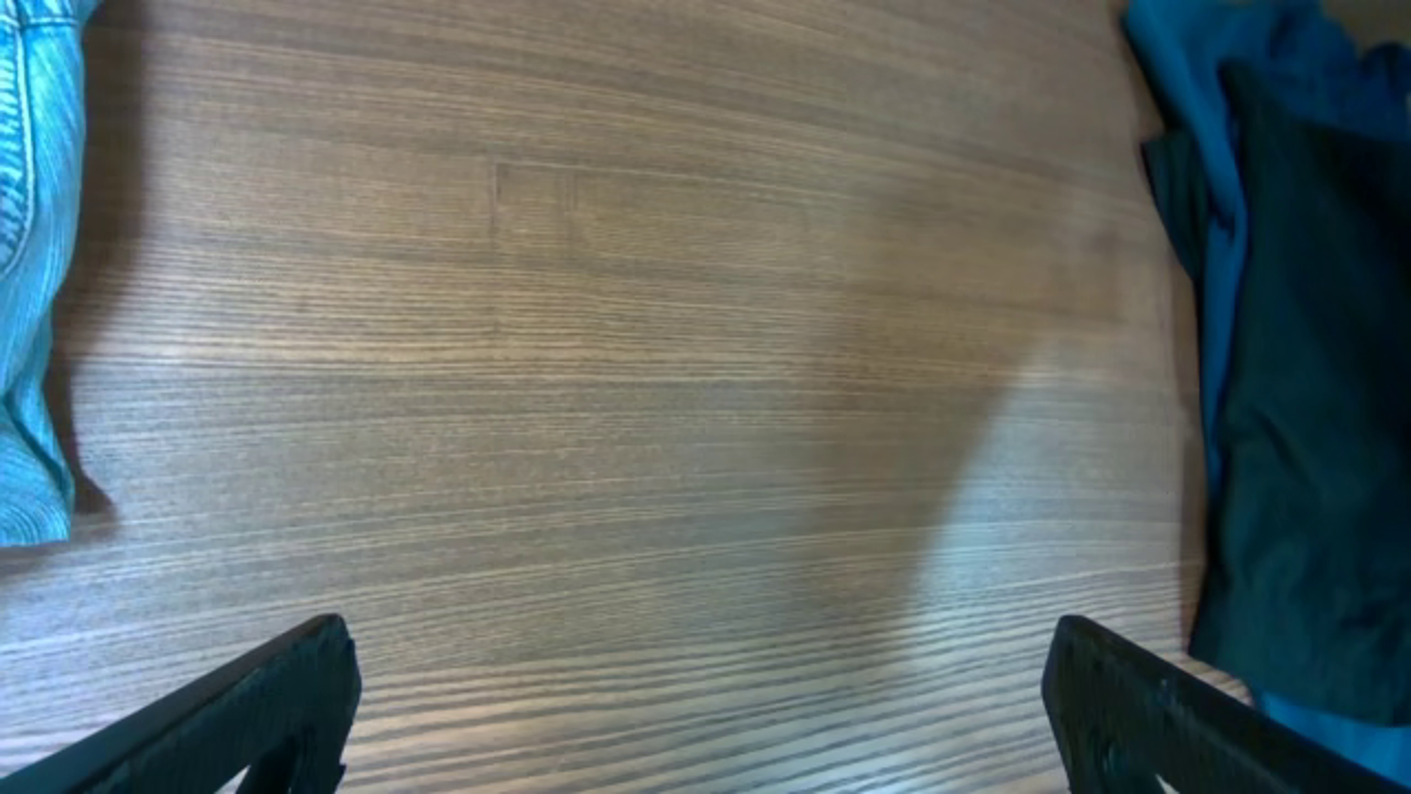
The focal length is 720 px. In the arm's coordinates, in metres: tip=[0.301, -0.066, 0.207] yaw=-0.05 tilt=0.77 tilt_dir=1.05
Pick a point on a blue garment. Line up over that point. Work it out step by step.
Blue garment: at (40, 58)
Spot straight below the gripper: (482, 584)
Offset right in the image ≈ -0.160 m
Offset up in the image ≈ 0.170 m
Image right, in the arm's axes = (cos(yaw), sin(yaw)) = (cos(-0.05), sin(-0.05)) = (0.999, -0.050)
Image up, in the arm's axes = (-sin(yaw), cos(yaw)) = (0.050, 0.999)
Move = offset right * image right + offset up * image up = -0.160 * (0.999, -0.050) + 0.170 * (0.050, 0.999) = (-0.151, 0.178) m
Goal = tip + move = (0.301, -0.066) + (-0.151, 0.178) = (0.150, 0.112) m
Distance to move = sqrt((-0.151)^2 + 0.178^2) = 0.233 m
Lined up to begin with (within 0.02 m)? 0.233 >= 0.02, so no
